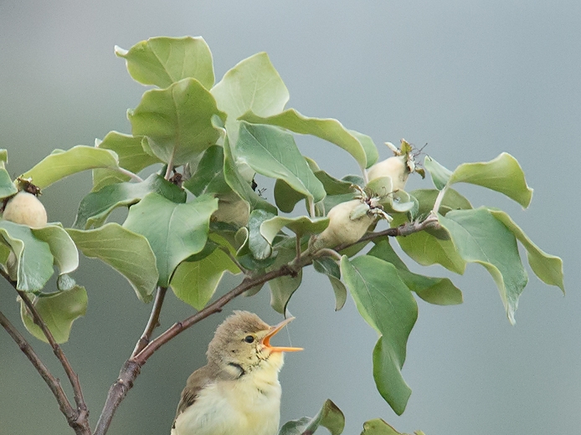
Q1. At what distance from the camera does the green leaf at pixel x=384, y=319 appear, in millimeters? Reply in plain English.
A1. The green leaf at pixel x=384, y=319 appears at a camera distance of 526 millimeters.

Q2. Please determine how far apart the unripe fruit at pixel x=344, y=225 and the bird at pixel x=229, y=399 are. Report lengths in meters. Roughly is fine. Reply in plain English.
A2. The straight-line distance between the unripe fruit at pixel x=344, y=225 and the bird at pixel x=229, y=399 is 0.16 meters.

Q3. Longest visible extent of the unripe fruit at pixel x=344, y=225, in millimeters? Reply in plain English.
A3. In real life, the unripe fruit at pixel x=344, y=225 is about 32 millimeters long.

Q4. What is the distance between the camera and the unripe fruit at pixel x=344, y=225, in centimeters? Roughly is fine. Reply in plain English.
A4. From the viewpoint of this photo, the unripe fruit at pixel x=344, y=225 is 54 centimeters away.

